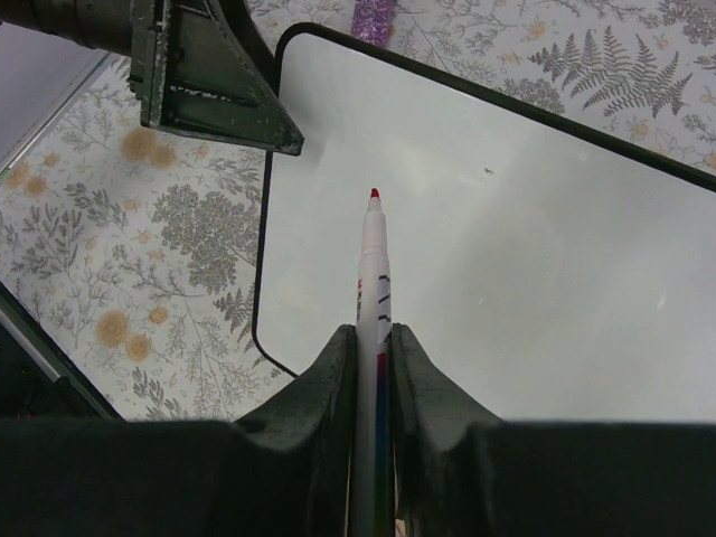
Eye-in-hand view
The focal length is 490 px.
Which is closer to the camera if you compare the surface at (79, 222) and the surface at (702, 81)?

The surface at (702, 81).

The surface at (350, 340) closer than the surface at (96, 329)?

Yes.

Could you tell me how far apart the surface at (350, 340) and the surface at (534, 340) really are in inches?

8.2 inches.

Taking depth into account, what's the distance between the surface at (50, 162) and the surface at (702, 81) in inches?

28.9 inches.

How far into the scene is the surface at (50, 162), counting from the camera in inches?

23.9 inches.

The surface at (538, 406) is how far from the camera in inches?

12.5 inches.

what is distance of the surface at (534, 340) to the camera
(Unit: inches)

11.7 inches.

